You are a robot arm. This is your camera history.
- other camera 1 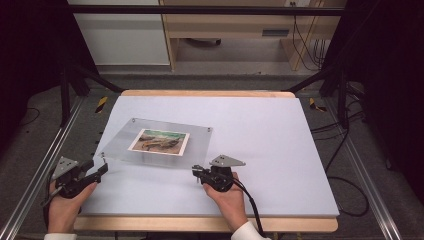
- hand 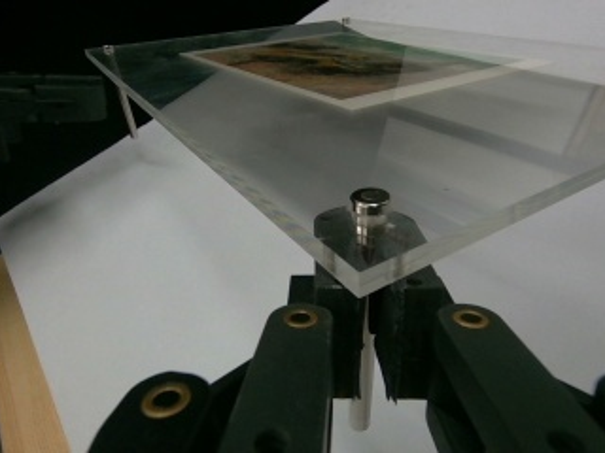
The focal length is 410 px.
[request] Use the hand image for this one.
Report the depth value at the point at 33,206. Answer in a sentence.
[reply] Measured from the camera, the point at 33,206 is 0.367 m away.
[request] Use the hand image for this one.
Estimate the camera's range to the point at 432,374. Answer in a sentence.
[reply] In camera coordinates, the point at 432,374 has a depth of 0.073 m.
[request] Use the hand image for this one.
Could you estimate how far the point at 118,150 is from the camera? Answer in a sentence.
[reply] Seen from the camera, the point at 118,150 lies at a depth of 0.396 m.
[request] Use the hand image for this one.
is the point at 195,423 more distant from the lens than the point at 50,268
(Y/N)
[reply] N
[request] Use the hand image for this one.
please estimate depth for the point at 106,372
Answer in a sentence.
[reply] The image puts the point at 106,372 at a depth of 0.195 m.
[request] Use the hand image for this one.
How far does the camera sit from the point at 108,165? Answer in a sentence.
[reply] Looking through the camera, the point at 108,165 is about 0.375 m away.
